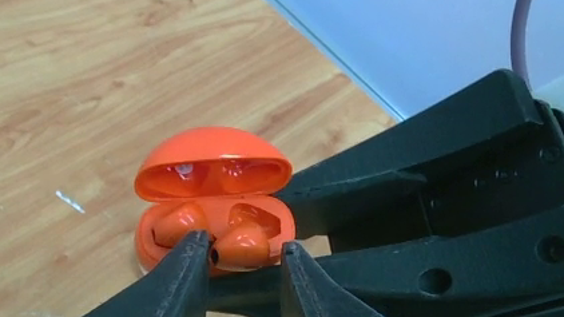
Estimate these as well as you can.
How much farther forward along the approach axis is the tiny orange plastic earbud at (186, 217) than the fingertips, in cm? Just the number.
0.8

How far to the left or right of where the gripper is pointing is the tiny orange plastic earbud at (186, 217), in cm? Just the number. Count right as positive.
-1.6

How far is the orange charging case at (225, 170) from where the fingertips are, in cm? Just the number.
2.5

